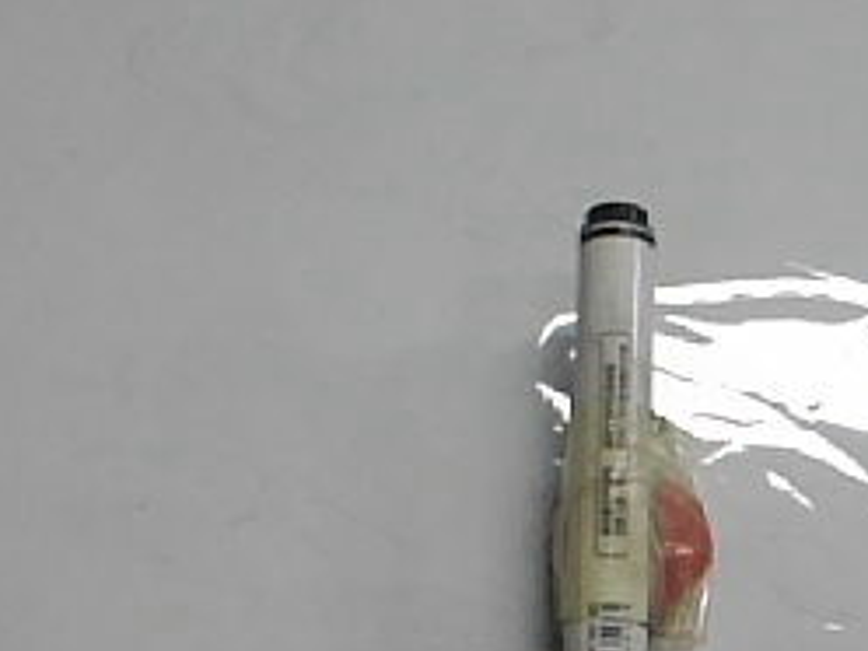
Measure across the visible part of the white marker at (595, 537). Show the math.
True span: about 1.7 cm
Endpoints: (554, 537), (649, 537)
Span in pixels = 649 - 554 = 95 px
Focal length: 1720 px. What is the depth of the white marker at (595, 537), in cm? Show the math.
Distance from the camera = focal length * true span / span in pixels = 1720 * 1.7 / 95 = 30.8 cm
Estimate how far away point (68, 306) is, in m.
0.35
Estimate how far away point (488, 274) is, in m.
0.36
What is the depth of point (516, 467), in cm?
34.0
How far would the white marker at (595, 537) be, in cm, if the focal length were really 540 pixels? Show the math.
Distance from the camera = focal length * true span / span in pixels = 540 * 1.7 / 95 = 9.7 cm
